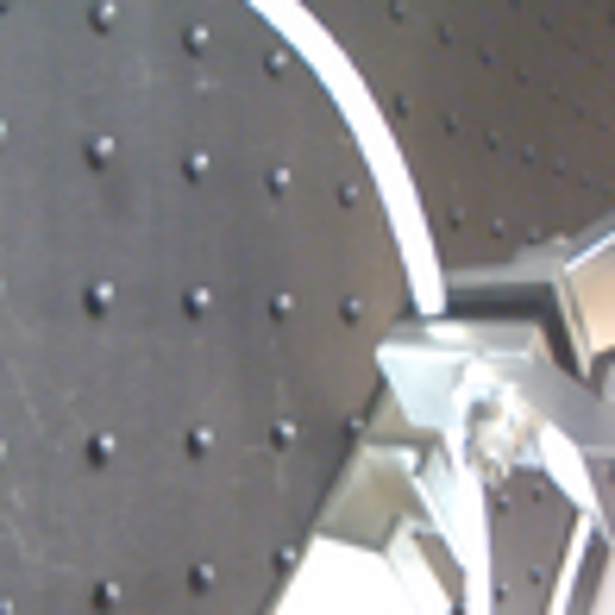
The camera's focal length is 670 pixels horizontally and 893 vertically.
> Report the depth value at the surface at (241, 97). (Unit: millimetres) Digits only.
167
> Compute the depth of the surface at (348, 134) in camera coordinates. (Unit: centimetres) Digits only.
19.0
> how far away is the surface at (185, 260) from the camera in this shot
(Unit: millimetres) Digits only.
155
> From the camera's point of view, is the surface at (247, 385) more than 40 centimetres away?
Nope
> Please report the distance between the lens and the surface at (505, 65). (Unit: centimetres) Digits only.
24.7
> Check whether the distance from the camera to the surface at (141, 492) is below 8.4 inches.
Yep
